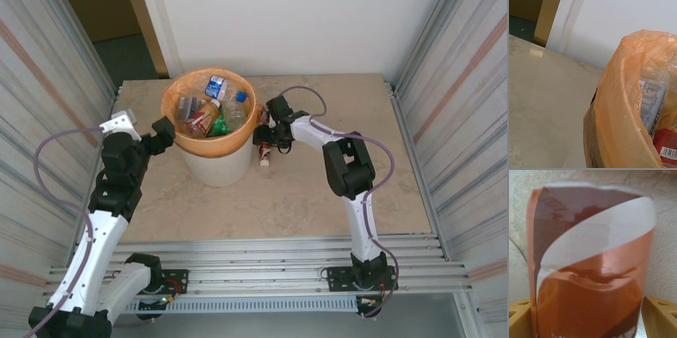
(1) what's the side-to-side gap from the fingers to the bin @ [615, 106]
Tell me briefly.
Solution: Should be 0.015 m right.
